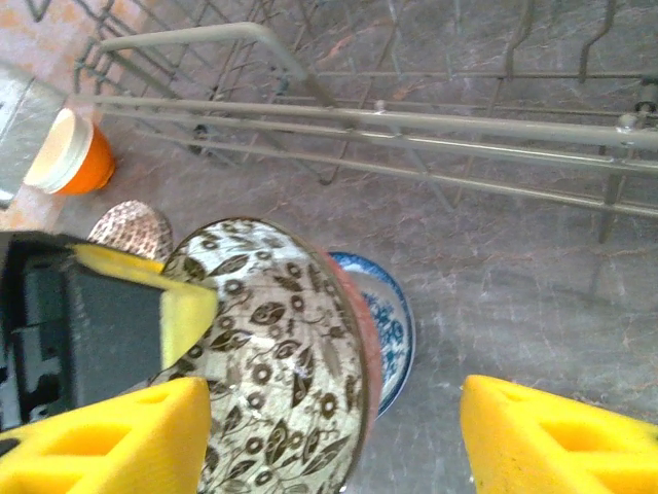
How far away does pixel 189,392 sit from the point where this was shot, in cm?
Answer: around 8 cm
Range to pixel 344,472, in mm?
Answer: around 148 mm
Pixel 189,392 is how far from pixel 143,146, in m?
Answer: around 0.57 m
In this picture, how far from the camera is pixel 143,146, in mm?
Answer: around 569 mm
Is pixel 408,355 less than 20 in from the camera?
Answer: yep
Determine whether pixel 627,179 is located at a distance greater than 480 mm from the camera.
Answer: nope
